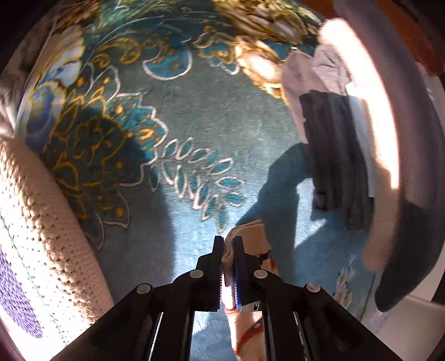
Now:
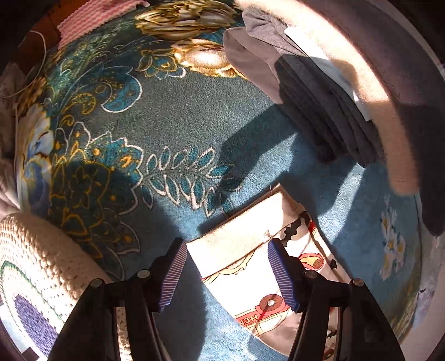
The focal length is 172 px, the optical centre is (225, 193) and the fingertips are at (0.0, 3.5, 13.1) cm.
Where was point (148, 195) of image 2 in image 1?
[155, 178]
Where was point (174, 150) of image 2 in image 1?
[197, 145]
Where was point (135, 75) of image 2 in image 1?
[190, 48]
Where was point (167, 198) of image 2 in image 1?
[172, 189]
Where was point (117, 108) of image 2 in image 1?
[157, 74]
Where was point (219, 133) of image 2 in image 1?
[243, 147]
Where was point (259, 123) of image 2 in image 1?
[280, 153]
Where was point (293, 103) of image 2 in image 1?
[315, 148]
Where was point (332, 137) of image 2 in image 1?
[333, 193]
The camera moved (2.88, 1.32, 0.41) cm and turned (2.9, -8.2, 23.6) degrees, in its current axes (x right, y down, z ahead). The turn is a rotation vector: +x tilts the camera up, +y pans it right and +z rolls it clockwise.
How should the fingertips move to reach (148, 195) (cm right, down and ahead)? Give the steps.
Same point in image 1: (155, 178)
Lens distortion: small
Without the rotation = (155, 178) rotated by (-2.9, 8.2, -23.6) degrees = (183, 210)
Disparity in x = 183 − 148 = 35 px
Pixels from centre = 183 − 225 = -42 px
Depth = (focal length × move right − pixels from centre × move ahead) ÷ disparity = (172 × 2.88 − (-42) × 0.41) ÷ 35 = (495.36 − (-17.22)) ÷ 35 = 512.58 ÷ 35 = 14.6 cm
Right of the camera ≈ -7.0 cm
Down from the camera ≈ 0.2 cm
From the fingertips = (right, down, depth) − fingertips = (-7.0, 0.2, 14.6) − (0.0, 3.5, 13.1) = (-7.0, -3.3, 1.5) cm
Between the fingers? no
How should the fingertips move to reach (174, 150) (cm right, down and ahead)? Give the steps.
Same point in image 1: (197, 145)
Lens distortion: small
Without the rotation = (197, 145) rotated by (-2.9, 8.2, -23.6) degrees = (207, 165)
Disparity in x = 207 − 174 = 33 px
Pixels from centre = 207 − 225 = -18 px
Depth = (focal length × move right − pixels from centre × move ahead) ÷ disparity = (172 × 2.88 − (-18) × 0.41) ÷ 33 = (495.36 − (-7.38)) ÷ 33 = 502.74 ÷ 33 = 15.2 cm
Right of the camera ≈ -4.7 cm
Down from the camera ≈ -4.0 cm
From the fingertips = (right, down, depth) − fingertips = (-4.7, -4.0, 15.2) − (0.0, 3.5, 13.1) = (-4.7, -7.5, 2.1) cm
Between the fingers? no
